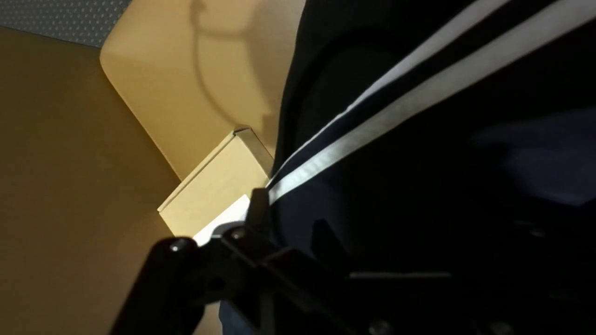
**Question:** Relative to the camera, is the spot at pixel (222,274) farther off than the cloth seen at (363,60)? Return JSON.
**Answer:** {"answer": false}

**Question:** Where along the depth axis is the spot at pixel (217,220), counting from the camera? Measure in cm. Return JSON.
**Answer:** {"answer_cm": 35.7}

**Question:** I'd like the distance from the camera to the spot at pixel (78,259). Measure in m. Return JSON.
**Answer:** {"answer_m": 0.299}

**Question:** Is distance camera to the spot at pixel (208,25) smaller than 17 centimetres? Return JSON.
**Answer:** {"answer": false}

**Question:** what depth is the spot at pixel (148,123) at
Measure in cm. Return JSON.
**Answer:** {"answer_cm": 43.9}

